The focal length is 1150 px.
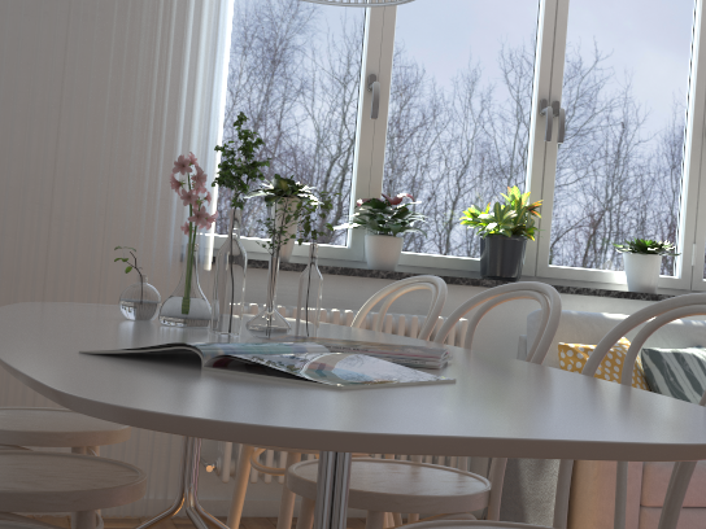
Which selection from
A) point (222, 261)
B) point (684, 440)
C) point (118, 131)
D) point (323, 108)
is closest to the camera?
point (684, 440)

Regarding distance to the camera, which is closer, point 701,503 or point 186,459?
point 186,459

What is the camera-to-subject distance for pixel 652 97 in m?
4.98

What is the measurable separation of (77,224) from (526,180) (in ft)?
6.14

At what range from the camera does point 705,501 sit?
11.4ft

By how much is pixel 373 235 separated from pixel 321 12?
921mm

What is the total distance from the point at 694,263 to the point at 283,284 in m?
1.91

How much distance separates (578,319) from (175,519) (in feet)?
5.32

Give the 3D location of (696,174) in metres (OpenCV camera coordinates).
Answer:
(1.52, -0.40, 5.01)

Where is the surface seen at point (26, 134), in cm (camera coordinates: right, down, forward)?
(-110, -44, 395)

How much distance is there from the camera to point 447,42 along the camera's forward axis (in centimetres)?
471

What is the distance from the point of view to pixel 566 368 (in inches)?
155

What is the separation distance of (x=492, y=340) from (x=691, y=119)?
1424 millimetres

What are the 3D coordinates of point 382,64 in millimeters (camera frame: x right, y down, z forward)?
(118, -801, 4589)

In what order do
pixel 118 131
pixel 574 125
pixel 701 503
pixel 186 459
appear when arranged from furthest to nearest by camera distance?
pixel 574 125 → pixel 118 131 → pixel 701 503 → pixel 186 459

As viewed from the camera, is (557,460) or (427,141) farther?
(427,141)

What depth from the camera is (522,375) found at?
5.59 feet

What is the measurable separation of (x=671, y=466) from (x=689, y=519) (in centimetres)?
18

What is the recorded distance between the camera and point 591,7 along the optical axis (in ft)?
16.1

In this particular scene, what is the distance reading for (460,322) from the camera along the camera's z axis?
4.25 metres

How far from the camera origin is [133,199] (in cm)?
403

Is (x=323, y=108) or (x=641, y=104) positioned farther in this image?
(x=641, y=104)

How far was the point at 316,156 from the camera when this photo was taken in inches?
179
